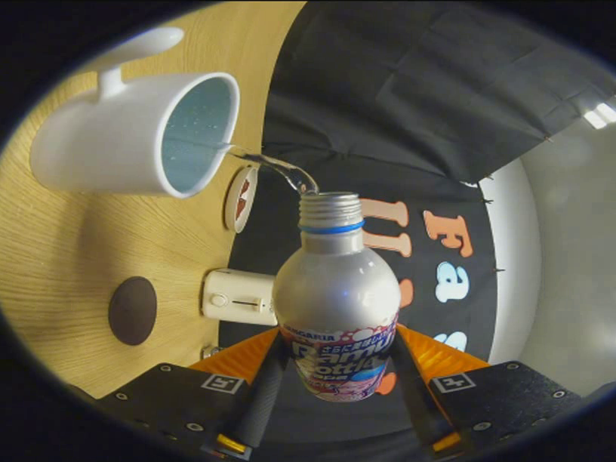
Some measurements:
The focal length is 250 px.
The camera sees the white box seen at (239, 297) at a depth of 51.0 centimeters.
Point (420, 93) lies at a distance from the silver bottle seen at (336, 293) of about 89.7 centimeters.
Between point (360, 318) and point (456, 156), the object deeper in the scene is point (456, 156).
Looking at point (366, 292) and point (420, 93), what sits nearer the lens is point (366, 292).
The camera sees the silver bottle seen at (336, 293) at a depth of 10.0 centimeters.
The camera is separated from point (324, 300) by 10.0 centimeters.
For point (511, 342) versus point (257, 310), the deeper object is point (511, 342).
